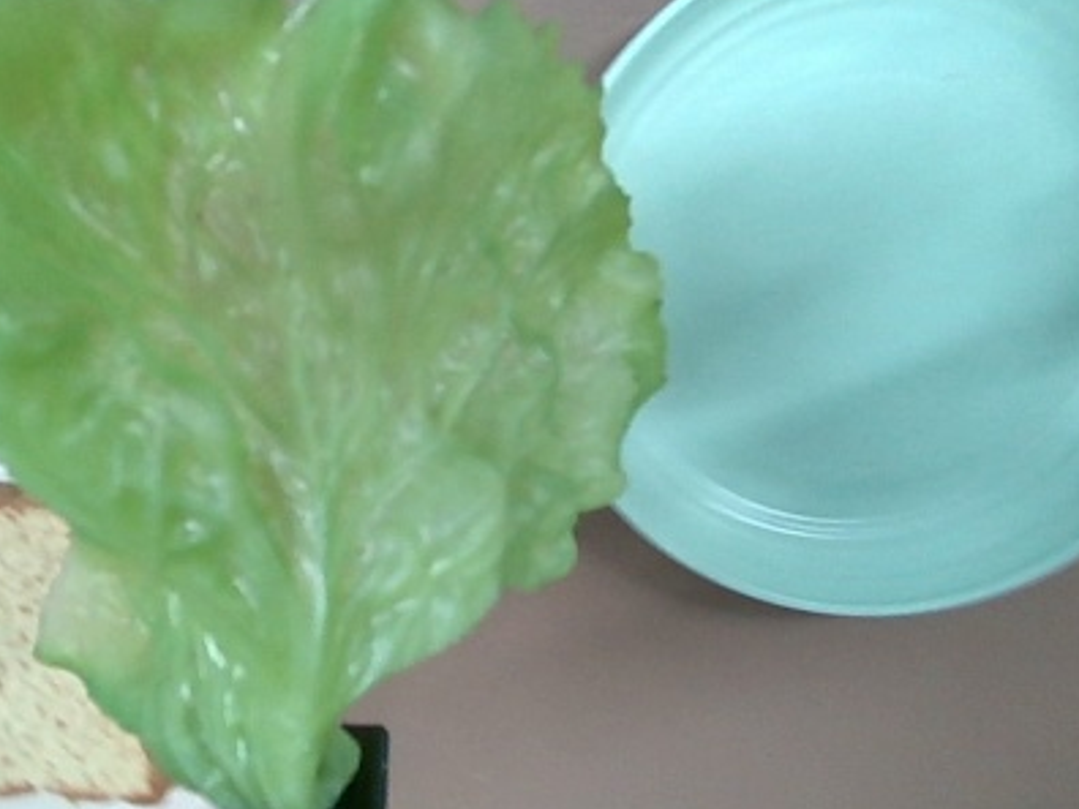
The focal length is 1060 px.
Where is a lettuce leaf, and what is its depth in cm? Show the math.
Location: (273, 279)
Edge pixels: (17, 478), (460, 11)
Apparent span = sqrt((460 - 17)**2 + (478 - 11)**2) = 644 px
Physical span ~ 7.9 cm
Distance = focal length * physical span / apparent span = 1060 * 7.9 / 644 = 13.0 cm
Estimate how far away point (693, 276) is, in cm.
31.7
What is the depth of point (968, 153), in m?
0.303
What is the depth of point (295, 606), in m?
0.132
